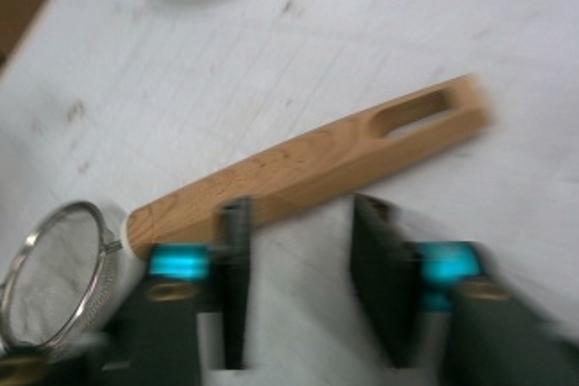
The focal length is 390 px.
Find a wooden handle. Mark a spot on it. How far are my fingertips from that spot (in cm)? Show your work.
Where the fingertips would meet: at (293, 236), depth ≈ 11.2 cm
Wooden handle: at (351, 152), depth ≈ 10.6 cm
Ahead = object depth − fingertip depth = 10.6 − 11.2 = -0.6 cm
Right of the fingertips ≈ 1.5 cm
Down from the fingertips ≈ -2.3 cm
Straight-line distance = √(ahead² + right² + down²) = √((-0.6)² + 1.5² + (-2.3)²) = 2.8 cm
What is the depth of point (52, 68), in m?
0.303
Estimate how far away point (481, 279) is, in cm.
6.3
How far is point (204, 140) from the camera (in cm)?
16.7
